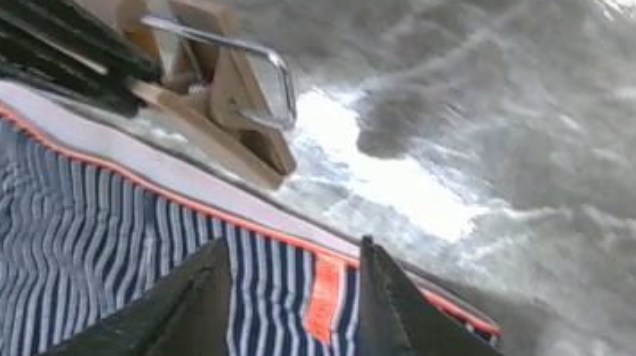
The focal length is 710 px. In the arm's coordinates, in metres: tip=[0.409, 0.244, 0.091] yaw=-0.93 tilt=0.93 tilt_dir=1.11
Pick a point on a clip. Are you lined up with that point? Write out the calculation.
Clip: at (208, 93)
Spot straight below the gripper: (430, 215)
Error right in the picture ≈ -0.025 m
Error up in the picture ≈ 0.035 m
Picture right, in the arm's axes = (cos(yaw), sin(yaw)) = (cos(-0.93), sin(-0.93)) = (0.598, -0.802)
Picture up, in the arm's axes = (-sin(yaw), cos(yaw)) = (0.802, 0.598)
Move = error right × picture right + error up × picture up = -0.025 × (0.598, -0.802) + 0.035 × (0.802, 0.598) = (0.013, 0.041) m
New position = tip + move = (0.409, 0.244) + (0.013, 0.041) = (0.422, 0.285) m
Distance to move = √(0.013² + 0.041²) = 0.043 m
Lined up (within 0.02 m)? 0.043 ≥ 0.02, so no
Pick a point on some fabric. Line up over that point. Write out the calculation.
Fabric: at (6, 245)
Spot straight below the gripper: (430, 215)
Error right in the picture ≈ -0.202 m
Error up in the picture ≈ -0.029 m
Picture right, in the arm's axes = (cos(yaw), sin(yaw)) = (cos(-0.93), sin(-0.93)) = (0.598, -0.802)
Picture up, in the arm's axes = (-sin(yaw), cos(yaw)) = (0.802, 0.598)
Move = error right × picture right + error up × picture up = -0.202 × (0.598, -0.802) + (-0.029) × (0.802, 0.598) = (-0.144, 0.145) m
New position = tip + move = (0.409, 0.244) + (-0.144, 0.145) = (0.265, 0.389) m
Distance to move = √((-0.144)² + 0.145²) = 0.204 m
Lined up already (within 0.02 m)? 0.204 ≥ 0.02, so no
